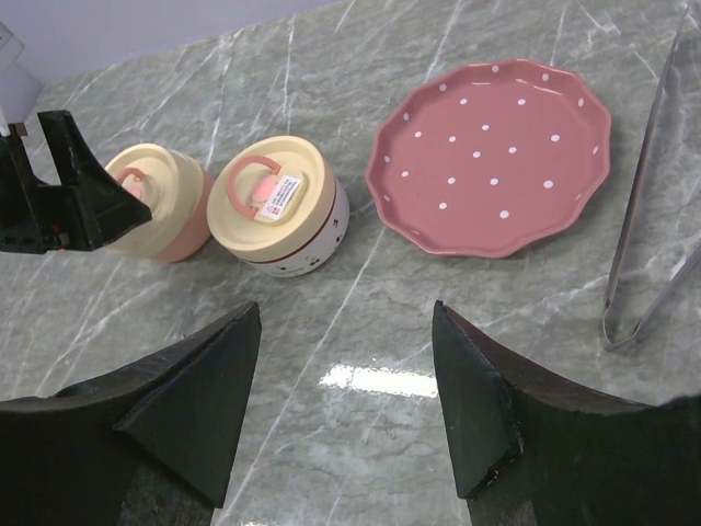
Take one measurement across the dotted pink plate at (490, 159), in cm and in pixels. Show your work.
Actual span ≈ 19.2 cm
Edges: (378, 211), (603, 105)
Span in pixels = sqrt((603 - 378)^2 + (211 - 105)^2) = 249 px
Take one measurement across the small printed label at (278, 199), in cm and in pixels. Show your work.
Actual span ≈ 4.0 cm
Edges: (268, 217), (293, 177)
Span in pixels = sqrt((293 - 268)^2 + (217 - 177)^2) = 47 px
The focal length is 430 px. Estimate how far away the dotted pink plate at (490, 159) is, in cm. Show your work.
Distance = focal length * actual span / span in pixels = 430 * 19.2 / 249 = 33.2 cm
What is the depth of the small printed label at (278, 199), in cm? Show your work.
Distance = focal length * actual span / span in pixels = 430 * 4.0 / 47 = 36.6 cm
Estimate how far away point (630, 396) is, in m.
0.268
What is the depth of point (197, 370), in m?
0.094
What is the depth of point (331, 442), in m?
0.325
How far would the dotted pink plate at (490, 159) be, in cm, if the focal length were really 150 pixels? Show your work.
Distance = focal length * actual span / span in pixels = 150 * 19.2 / 249 = 11.6 cm
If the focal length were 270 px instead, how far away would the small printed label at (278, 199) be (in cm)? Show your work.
Distance = focal length * actual span / span in pixels = 270 * 4.0 / 47 = 23.0 cm
